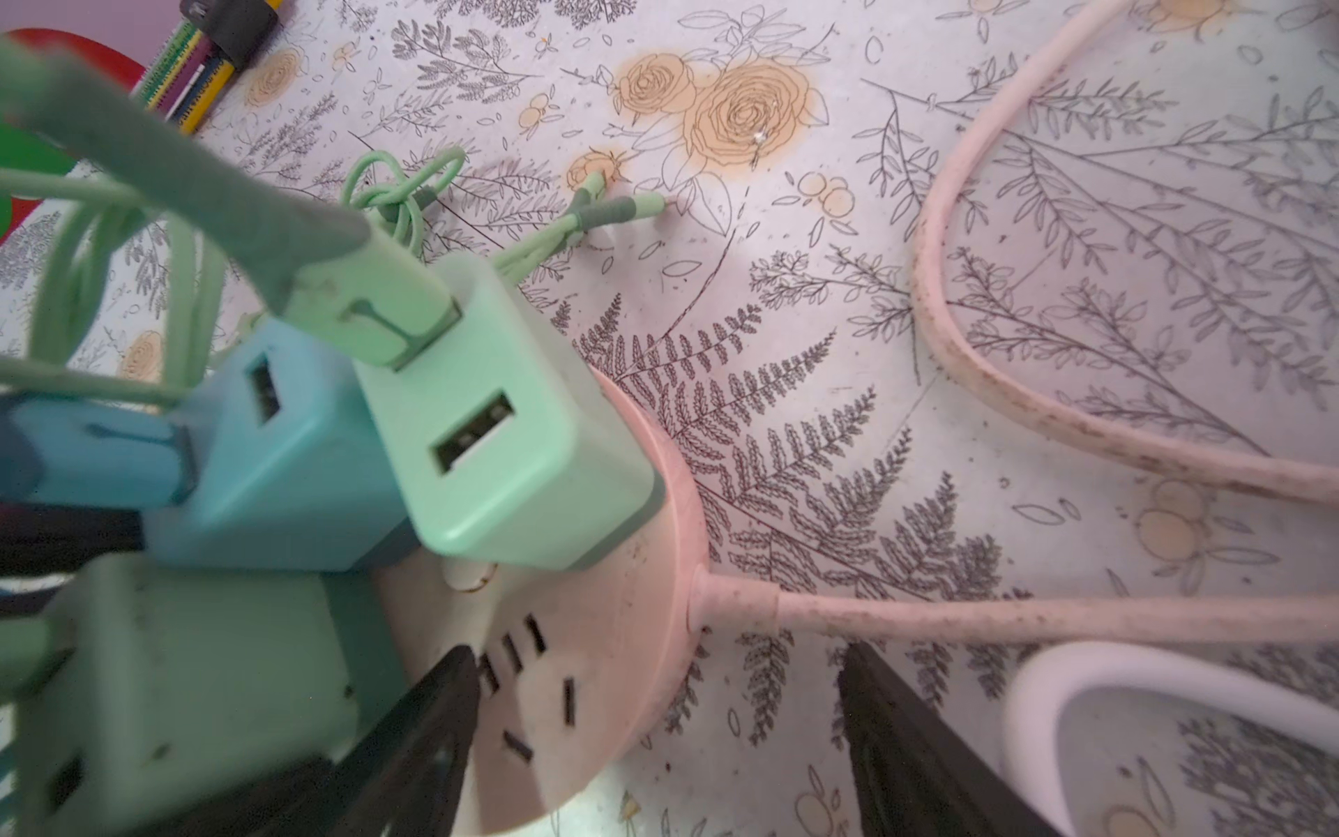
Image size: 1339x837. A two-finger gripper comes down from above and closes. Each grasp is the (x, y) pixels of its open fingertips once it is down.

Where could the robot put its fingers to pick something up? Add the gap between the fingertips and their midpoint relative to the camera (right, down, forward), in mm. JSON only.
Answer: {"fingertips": [[1057, 499], [1106, 365]], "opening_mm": 32, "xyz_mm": [93, 6, 104]}

